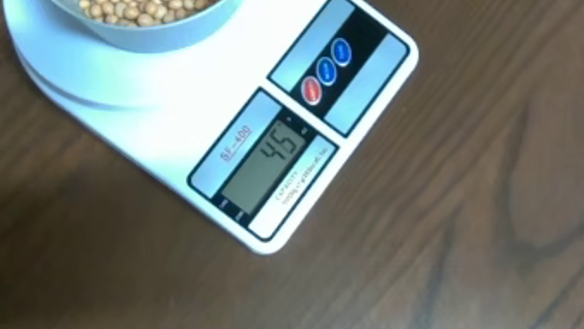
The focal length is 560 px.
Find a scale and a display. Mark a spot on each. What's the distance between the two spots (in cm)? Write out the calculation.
Scale: at (240, 114), depth ≈ 30.5 cm
Display: at (278, 148), depth ≈ 30.4 cm
Difference across the image ≈ 2.8 cm
Depth difference = 30.5 - 30.4 = 0.1 cm
Distance = √(difference across the image² + depth difference²) = √(2.8² + 0.1²) = 2.8 cm
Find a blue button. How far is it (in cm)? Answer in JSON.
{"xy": [324, 69], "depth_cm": 31.2}
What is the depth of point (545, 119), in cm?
32.7
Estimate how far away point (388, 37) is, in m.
0.318
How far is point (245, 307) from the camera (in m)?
0.305
